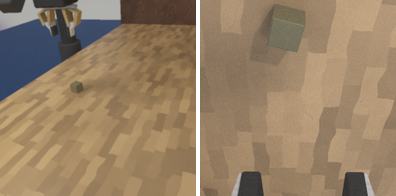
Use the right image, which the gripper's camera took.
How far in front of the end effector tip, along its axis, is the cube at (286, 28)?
5 in

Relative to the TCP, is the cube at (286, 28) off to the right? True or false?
false

